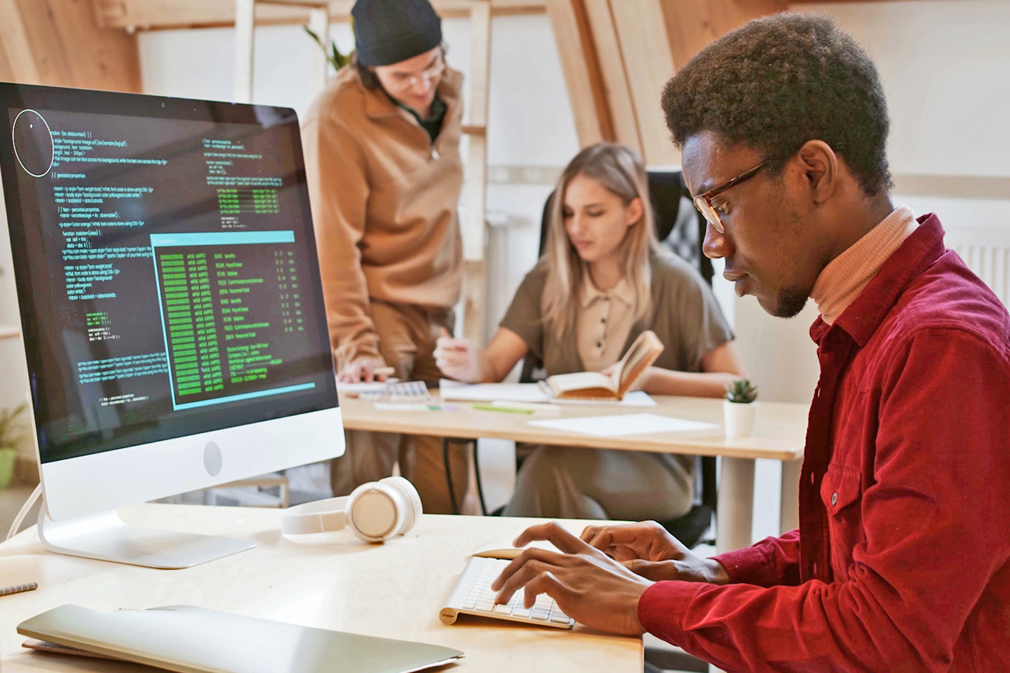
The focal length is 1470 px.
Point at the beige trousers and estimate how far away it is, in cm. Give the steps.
Position in the image: (395, 447)
Edges: (409, 306), (425, 510)
Span in the image = sqrt((425 - 409)^2 + (510 - 306)^2) = 205 px
Real span: about 43.2 cm
Depth = focal length * real span / span in the image = 1470 * 43.2 / 205 = 309.8 cm
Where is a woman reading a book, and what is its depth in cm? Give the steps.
Position in the image: (598, 331)
Edges: (604, 516), (607, 143)
Span in the image = sqrt((607 - 604)^2 + (516 - 143)^2) = 373 px
Real span: about 73.4 cm
Depth = focal length * real span / span in the image = 1470 * 73.4 / 373 = 289.3 cm
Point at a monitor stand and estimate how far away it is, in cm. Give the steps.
Position in the image: (131, 541)
Edges: (38, 531), (252, 547)
Span in the image = sqrt((252 - 38)^2 + (547 - 531)^2) = 215 px
Real span: about 24.3 cm
Depth = focal length * real span / span in the image = 1470 * 24.3 / 215 = 166.1 cm
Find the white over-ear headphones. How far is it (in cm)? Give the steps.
Position in the image: (360, 511)
Edges: (281, 523), (420, 503)
Span in the image = sqrt((420 - 281)^2 + (523 - 503)^2) = 140 px
Real span: about 16.2 cm
Depth = focal length * real span / span in the image = 1470 * 16.2 / 140 = 170.1 cm
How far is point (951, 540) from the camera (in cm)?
136.8
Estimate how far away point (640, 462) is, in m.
2.651
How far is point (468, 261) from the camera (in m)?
3.297
